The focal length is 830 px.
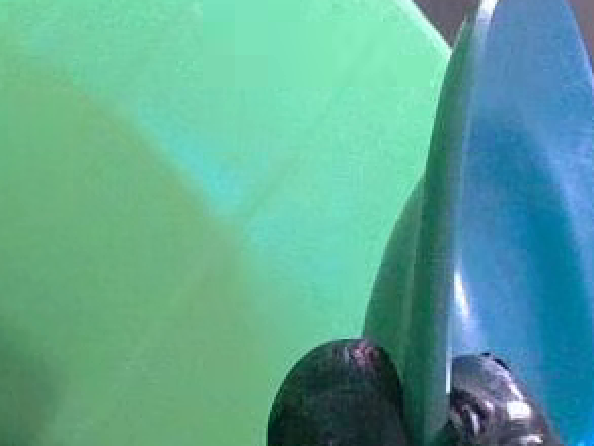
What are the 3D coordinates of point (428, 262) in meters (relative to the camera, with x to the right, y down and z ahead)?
(0.013, 0.004, 0.084)

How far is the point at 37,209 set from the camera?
0.38 metres

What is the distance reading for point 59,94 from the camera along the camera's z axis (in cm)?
38.0

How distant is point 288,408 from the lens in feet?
0.26

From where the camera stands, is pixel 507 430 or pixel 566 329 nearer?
pixel 507 430

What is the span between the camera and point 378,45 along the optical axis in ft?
1.47

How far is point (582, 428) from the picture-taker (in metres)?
0.23

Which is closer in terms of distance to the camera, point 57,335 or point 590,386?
point 590,386

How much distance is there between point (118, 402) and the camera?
0.41m

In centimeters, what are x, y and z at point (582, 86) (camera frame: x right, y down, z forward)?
(7.2, -3.4, 21.0)

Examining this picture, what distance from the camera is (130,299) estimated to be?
404 mm

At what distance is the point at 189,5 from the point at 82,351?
0.559 feet

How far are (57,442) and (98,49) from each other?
7.25 inches

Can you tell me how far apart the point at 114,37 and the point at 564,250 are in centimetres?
24.3

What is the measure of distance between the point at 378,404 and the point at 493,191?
0.436 ft

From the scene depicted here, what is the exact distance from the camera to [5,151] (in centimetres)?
37.2

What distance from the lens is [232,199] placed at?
423 millimetres

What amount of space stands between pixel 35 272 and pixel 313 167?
149 millimetres

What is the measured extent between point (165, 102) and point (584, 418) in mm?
251

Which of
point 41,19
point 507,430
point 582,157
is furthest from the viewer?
point 41,19

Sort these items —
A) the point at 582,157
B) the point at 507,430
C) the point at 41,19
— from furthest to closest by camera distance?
the point at 41,19 > the point at 582,157 > the point at 507,430

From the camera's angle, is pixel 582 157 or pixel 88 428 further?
pixel 88 428

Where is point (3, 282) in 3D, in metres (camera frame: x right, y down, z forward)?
(-0.131, 0.027, 0.377)
